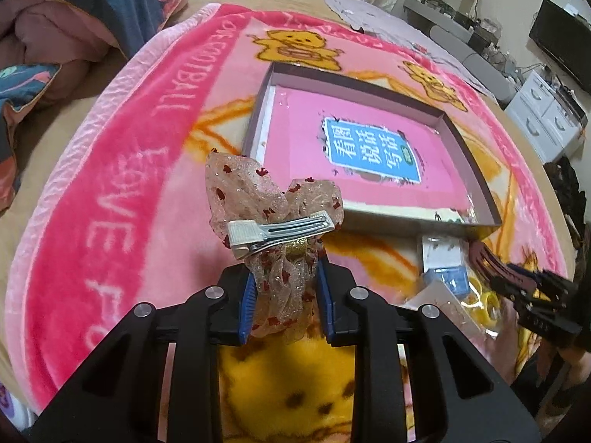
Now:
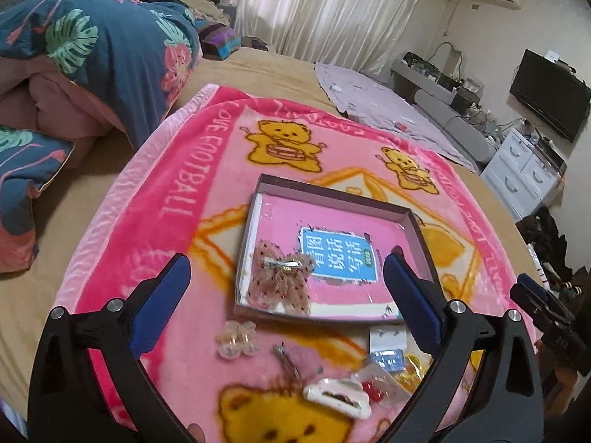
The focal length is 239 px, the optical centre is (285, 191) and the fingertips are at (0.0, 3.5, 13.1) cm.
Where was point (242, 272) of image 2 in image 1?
[251, 161]
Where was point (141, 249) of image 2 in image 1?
[128, 152]
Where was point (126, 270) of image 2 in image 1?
[107, 177]
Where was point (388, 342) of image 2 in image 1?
[442, 257]
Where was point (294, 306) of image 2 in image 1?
[322, 202]
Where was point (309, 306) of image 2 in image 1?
[343, 202]
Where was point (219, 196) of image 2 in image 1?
[223, 89]
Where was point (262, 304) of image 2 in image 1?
[280, 197]
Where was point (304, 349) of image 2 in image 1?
[341, 260]
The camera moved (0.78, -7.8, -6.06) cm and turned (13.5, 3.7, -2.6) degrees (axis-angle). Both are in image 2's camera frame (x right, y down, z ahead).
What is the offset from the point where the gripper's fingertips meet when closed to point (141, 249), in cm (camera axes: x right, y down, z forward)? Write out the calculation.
Same point in image 1: (128, 152)
Lens distortion: too large to triangulate
Estimated depth: about 26.6 cm
Right of the camera: about -18.8 cm
Down from the camera: about 7.6 cm
Offset = (right, down, depth) - fingertips = (-18.8, 7.6, 26.6) - (0.0, 3.5, 13.1) = (-18.8, 4.1, 13.5) cm
Would the fingertips close on that exact spot? no
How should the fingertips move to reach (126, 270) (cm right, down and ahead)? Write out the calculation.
Same point in image 1: (107, 177)
Lens distortion: significant, but it mostly cancels in the depth
Without the rotation = (107, 177) rotated by (-13.5, -3.7, 2.6) degrees = (79, 226)
Parallax in x = 79 - 126 = -47 px
Pixels from centre = 79 - 285 = -206 px
Depth = (focal length * move right - pixels from centre * move ahead) / parallax = (239 * 0.78 - (-206) * (-6.06)) / (-47) = (186.42 - 1248.36) / (-47) = -1061.94 / (-47) = 22.6 cm
Right of the camera: about -18.9 cm
Down from the camera: about 9.5 cm
Offset = (right, down, depth) - fingertips = (-18.9, 9.5, 22.6) - (0.0, 3.5, 13.1) = (-18.9, 6.0, 9.5) cm
Would the fingertips close on that exact spot? no
